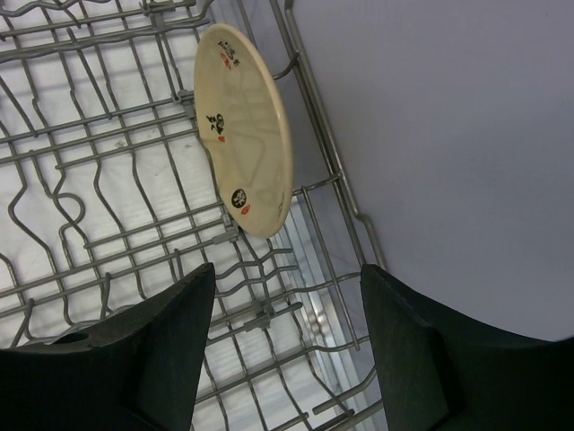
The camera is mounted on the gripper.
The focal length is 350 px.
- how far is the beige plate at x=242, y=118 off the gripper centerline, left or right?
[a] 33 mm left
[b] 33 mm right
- [a] 33 mm left
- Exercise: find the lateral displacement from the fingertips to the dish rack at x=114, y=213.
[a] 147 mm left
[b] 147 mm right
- [a] 147 mm left
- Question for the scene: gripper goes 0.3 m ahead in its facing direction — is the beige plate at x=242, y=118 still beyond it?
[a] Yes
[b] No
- [b] No
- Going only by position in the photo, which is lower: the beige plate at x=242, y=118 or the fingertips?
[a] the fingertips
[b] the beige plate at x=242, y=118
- [a] the fingertips
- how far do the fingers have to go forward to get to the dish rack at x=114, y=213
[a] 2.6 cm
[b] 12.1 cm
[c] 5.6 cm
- [b] 12.1 cm
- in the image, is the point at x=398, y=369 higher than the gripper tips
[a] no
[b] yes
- [a] no
